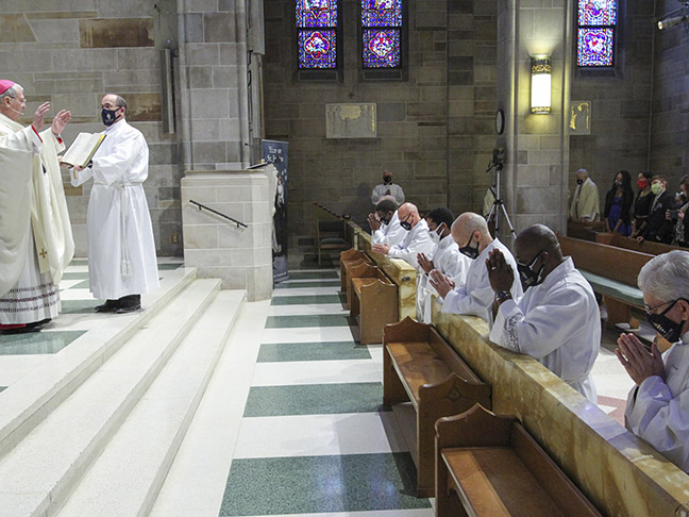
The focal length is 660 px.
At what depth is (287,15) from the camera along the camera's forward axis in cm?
1367

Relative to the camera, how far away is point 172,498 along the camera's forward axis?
3.26 meters

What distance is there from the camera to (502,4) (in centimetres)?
992

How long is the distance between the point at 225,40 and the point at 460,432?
684 centimetres

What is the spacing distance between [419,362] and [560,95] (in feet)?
23.1

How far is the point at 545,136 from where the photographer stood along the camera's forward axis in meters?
9.81

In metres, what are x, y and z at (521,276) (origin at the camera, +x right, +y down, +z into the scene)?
(0.81, 0.08, 3.00)

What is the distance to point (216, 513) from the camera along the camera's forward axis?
3.14m

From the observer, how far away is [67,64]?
30.5 feet

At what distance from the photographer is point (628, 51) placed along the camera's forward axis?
13650mm

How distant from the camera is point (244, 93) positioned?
835 cm

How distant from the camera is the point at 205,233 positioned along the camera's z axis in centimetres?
823

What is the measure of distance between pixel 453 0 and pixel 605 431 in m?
13.1

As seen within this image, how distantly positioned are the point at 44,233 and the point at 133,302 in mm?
1015

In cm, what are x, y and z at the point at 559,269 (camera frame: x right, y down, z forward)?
(95, 5, 291)

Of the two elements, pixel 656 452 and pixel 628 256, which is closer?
pixel 656 452

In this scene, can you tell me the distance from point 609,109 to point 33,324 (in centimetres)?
1247

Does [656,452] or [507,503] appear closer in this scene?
[656,452]

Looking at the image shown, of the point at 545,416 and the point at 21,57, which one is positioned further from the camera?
the point at 21,57

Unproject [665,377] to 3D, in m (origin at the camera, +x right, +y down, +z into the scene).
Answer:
(1.02, 0.38, 2.08)

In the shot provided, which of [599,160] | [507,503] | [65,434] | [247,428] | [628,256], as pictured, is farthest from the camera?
[599,160]

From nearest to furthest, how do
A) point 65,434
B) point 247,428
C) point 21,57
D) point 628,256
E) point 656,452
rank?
point 656,452 → point 65,434 → point 247,428 → point 628,256 → point 21,57

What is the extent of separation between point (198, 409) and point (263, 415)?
472 mm
